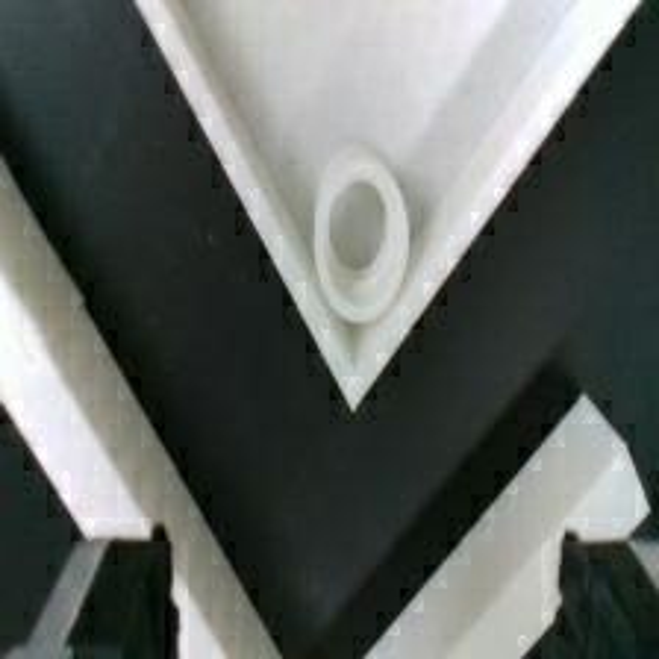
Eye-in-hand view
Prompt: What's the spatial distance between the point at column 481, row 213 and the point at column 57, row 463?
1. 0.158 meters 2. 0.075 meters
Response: 1. 0.158 meters

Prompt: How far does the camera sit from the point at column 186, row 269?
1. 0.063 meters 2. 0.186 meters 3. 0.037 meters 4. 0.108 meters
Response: 2. 0.186 meters

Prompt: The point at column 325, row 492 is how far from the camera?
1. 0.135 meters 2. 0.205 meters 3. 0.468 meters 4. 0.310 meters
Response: 2. 0.205 meters

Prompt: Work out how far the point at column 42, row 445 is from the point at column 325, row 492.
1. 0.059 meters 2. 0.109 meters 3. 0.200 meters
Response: 2. 0.109 meters

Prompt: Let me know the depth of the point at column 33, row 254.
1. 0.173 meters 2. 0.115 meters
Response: 1. 0.173 meters

